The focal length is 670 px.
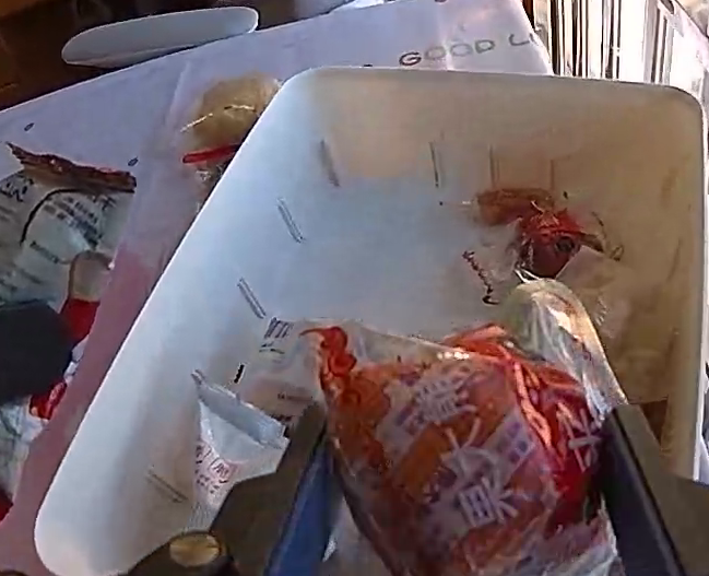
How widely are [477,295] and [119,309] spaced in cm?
24.0

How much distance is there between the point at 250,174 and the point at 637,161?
22.2cm

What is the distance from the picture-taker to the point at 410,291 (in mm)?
383

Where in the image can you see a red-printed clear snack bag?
[469,458]

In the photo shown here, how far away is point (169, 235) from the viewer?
1.543 ft

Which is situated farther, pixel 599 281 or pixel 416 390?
pixel 599 281

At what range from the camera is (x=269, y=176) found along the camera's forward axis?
0.388 m

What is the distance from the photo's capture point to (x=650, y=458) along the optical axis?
9.5cm

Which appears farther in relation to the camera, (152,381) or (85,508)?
(152,381)

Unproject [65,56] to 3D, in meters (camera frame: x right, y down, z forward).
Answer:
(-0.338, -0.252, 0.678)

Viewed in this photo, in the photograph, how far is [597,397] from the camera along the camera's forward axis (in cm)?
11.5

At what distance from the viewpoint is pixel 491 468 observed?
0.321 feet

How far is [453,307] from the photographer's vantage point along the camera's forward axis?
14.44 inches

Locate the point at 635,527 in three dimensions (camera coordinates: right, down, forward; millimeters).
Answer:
(40, 37, 89)

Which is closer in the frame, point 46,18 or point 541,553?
point 541,553

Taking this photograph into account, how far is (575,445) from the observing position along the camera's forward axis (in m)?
0.102

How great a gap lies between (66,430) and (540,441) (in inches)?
14.23

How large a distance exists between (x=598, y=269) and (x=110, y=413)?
0.241 m
